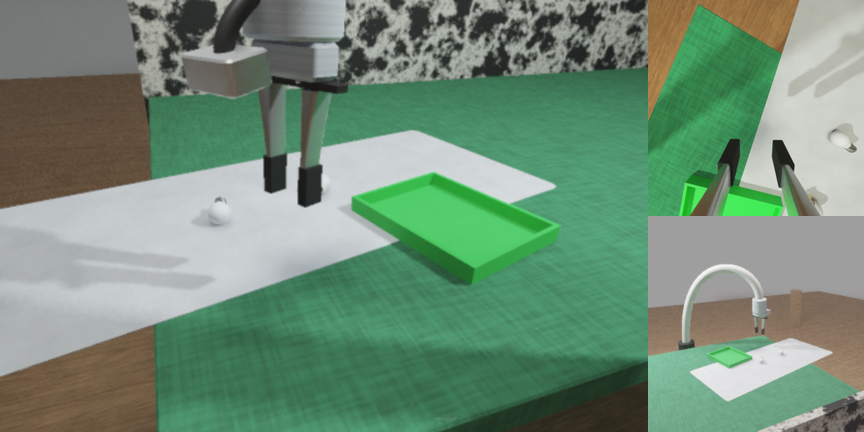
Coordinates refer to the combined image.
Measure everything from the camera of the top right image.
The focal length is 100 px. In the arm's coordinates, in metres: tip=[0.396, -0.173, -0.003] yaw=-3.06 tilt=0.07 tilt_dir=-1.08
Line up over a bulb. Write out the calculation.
Bulb: pixel (843, 141)
Going straight down, the gripper lands at: (757, 123)
Gap right in the picture ~ 0.133 m
Gap up in the picture ~ -0.017 m
Picture right, in the arm's axes = (cos(yaw), sin(yaw)) = (cos(-3.06), sin(-3.06)) = (-0.997, -0.082)
Picture up, in the arm's axes = (-sin(yaw), cos(yaw)) = (0.082, -0.997)
Move = gap right * picture right + gap up * picture up = 0.133 * (-0.997, -0.082) + (-0.017) * (0.082, -0.997) = (-0.134, 0.006) m
New position = tip + move = (0.396, -0.173) + (-0.134, 0.006) = (0.262, -0.167) m
Length of the move = sqrt((-0.134)**2 + 0.006**2) = 0.134 m
Lined up before moving (within 0.02 m)? 0.134 >= 0.02, so no
